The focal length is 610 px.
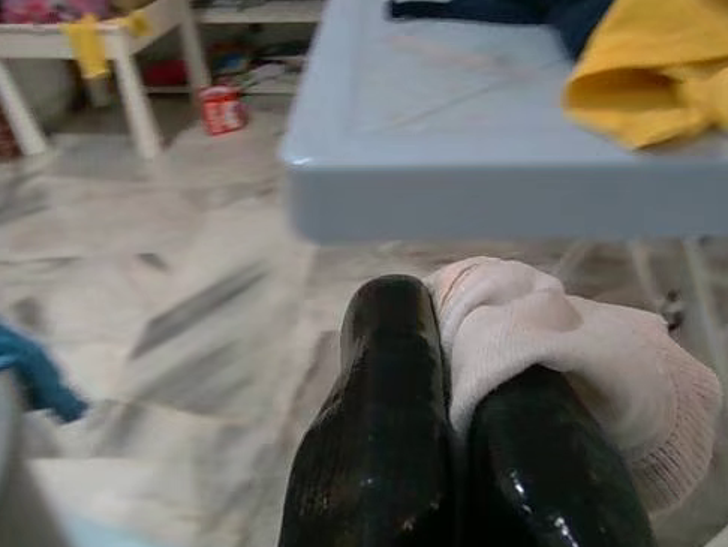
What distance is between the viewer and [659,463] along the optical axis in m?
0.075

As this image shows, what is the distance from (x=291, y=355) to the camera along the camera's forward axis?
1122mm

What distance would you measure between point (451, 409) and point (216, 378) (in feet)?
3.526

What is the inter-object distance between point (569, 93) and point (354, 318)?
0.241 metres

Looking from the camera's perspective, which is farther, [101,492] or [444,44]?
[101,492]

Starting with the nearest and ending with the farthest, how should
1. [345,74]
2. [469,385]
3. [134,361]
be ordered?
[469,385]
[345,74]
[134,361]

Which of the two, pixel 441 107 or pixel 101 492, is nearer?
pixel 441 107

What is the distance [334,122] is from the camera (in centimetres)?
29.5

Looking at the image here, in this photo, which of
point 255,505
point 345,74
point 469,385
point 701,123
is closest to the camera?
point 469,385

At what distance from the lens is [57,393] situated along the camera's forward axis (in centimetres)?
40.3

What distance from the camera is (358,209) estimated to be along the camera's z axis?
0.901ft

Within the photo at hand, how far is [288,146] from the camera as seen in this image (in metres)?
0.279

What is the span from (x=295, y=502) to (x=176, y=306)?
49.16 inches

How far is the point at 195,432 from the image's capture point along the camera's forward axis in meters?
1.006

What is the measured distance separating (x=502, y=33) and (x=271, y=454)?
0.769 m

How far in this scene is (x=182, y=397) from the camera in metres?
1.064

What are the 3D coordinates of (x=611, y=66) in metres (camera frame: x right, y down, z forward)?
(0.115, -0.096, 0.273)

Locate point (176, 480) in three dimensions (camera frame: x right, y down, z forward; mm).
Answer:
(-287, 317, 942)

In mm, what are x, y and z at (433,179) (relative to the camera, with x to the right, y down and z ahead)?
(31, -41, 262)

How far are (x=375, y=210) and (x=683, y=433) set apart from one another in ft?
0.688

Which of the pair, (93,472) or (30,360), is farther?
(93,472)

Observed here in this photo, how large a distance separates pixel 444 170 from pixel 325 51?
6.16 inches

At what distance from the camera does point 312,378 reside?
107.6cm
